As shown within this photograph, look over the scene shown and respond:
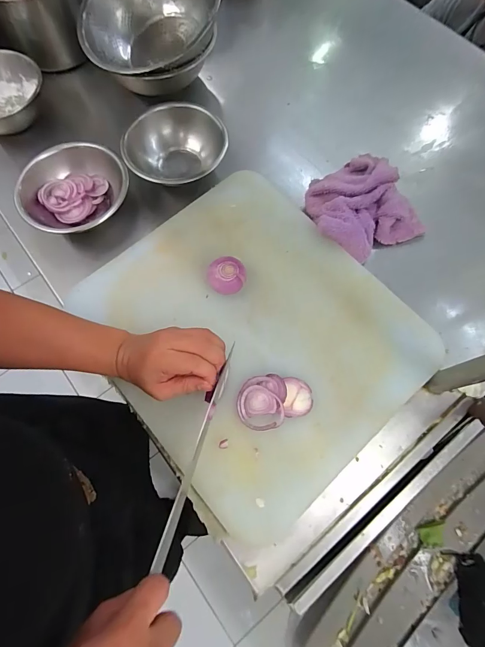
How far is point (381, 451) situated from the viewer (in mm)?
415

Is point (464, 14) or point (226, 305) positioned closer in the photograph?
point (226, 305)

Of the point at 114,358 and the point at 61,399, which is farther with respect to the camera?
the point at 61,399

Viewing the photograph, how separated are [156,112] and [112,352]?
39.3cm

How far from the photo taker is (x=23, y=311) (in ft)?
1.118

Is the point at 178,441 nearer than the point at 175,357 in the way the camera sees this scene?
No

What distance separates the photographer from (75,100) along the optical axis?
63.0 cm

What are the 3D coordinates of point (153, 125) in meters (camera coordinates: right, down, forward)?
(-0.139, -0.310, 0.531)

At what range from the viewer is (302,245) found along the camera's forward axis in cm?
47.1

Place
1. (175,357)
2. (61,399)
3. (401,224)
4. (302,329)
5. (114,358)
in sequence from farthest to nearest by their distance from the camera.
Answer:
(61,399)
(401,224)
(302,329)
(114,358)
(175,357)

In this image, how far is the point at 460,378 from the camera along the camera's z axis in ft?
1.220

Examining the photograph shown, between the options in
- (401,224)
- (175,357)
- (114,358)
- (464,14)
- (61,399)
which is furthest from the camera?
(464,14)

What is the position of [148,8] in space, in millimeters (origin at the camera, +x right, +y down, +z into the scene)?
(-163, -544, 585)

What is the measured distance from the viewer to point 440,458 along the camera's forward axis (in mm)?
418

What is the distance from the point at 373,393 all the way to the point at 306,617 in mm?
329

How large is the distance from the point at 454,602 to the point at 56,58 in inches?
42.62

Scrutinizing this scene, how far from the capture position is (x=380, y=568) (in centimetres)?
46.6

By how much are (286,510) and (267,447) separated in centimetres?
6.6

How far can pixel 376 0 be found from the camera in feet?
2.481

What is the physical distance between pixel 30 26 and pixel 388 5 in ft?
2.424

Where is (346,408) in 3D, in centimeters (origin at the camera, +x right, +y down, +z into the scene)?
(12.2, 10.0, 39.9)

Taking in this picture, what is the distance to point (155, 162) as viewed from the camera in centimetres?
52.9

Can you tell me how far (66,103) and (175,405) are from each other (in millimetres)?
606
